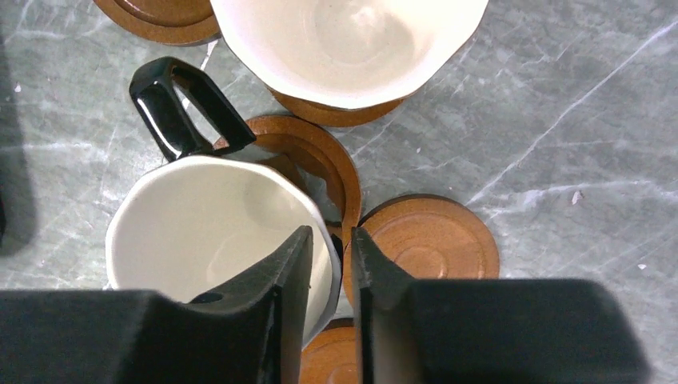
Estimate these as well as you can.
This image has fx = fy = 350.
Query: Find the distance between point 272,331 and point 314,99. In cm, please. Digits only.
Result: 6.6
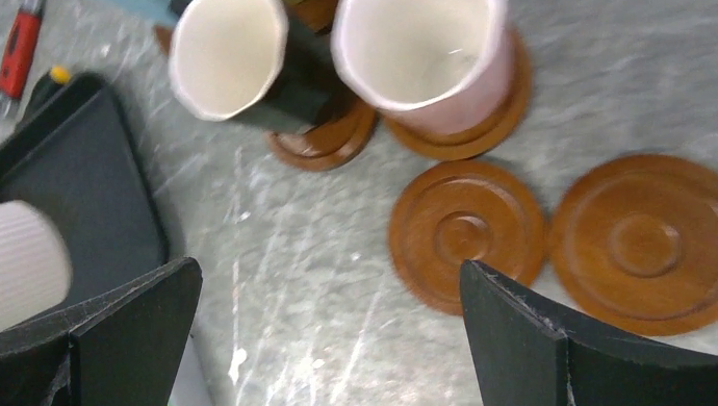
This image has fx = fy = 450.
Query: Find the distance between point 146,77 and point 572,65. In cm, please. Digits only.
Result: 39.2
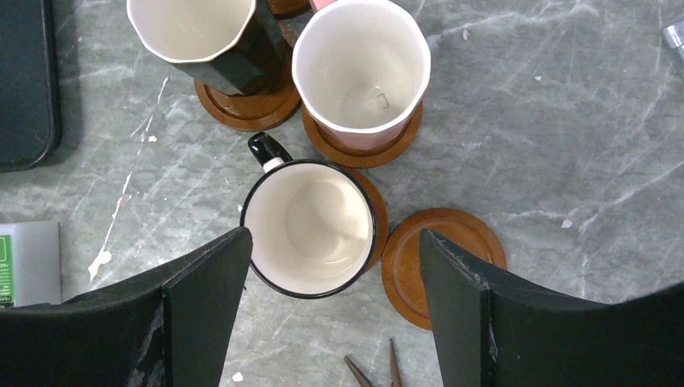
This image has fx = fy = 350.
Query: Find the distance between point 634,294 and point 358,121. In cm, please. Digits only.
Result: 28.9
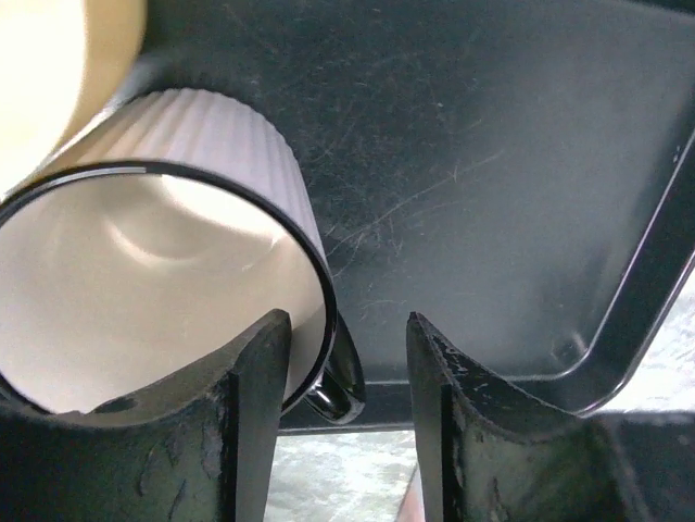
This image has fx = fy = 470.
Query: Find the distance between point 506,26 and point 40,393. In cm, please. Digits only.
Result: 20.7
